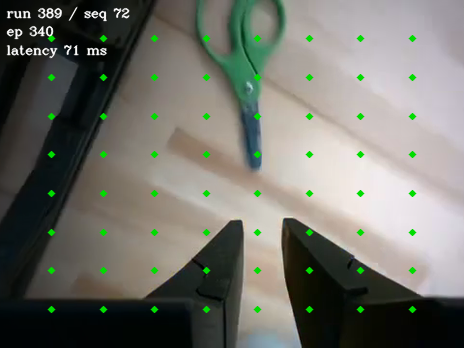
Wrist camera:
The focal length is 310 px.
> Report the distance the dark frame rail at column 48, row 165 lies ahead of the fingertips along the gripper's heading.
Approx. 8 cm.
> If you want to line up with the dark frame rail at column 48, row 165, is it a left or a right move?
Looks like left.
